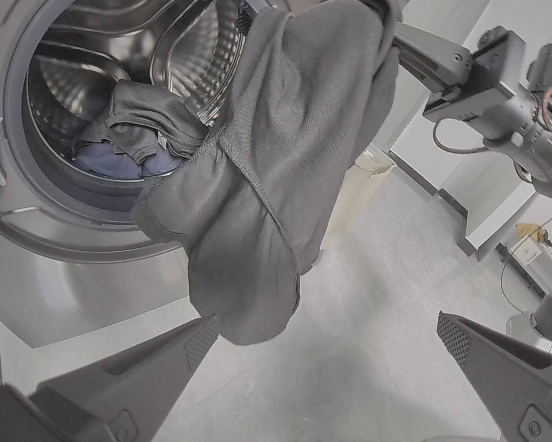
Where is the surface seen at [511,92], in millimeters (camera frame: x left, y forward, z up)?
(-138, 82, 76)

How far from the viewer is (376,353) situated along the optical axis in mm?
637

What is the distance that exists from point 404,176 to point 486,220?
37.81 inches

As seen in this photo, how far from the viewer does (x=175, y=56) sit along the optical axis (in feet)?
1.313

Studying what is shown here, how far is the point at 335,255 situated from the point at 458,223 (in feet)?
5.848

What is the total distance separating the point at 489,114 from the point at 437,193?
2.603 meters

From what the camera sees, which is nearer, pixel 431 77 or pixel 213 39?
pixel 431 77

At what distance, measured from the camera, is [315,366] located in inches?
22.04

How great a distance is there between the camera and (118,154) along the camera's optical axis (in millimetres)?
325

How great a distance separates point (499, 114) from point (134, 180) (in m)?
0.449

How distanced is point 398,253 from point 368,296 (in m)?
0.412

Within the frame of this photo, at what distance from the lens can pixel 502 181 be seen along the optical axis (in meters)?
1.453

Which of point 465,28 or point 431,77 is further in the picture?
point 465,28

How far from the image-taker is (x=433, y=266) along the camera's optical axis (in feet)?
3.694

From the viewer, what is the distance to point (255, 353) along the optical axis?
540 millimetres

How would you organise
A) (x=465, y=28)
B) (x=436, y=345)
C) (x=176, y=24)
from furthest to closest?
(x=465, y=28) > (x=436, y=345) > (x=176, y=24)

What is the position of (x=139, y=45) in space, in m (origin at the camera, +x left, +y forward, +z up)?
(0.269, 0.343, 0.311)

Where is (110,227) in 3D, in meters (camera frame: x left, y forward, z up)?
(0.218, 0.283, -0.012)

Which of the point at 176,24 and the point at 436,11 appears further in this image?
the point at 436,11

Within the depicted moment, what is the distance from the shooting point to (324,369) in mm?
560

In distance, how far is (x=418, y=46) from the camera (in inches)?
4.62

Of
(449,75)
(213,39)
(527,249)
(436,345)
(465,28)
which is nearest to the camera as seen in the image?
(449,75)

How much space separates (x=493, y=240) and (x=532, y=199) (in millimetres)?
429
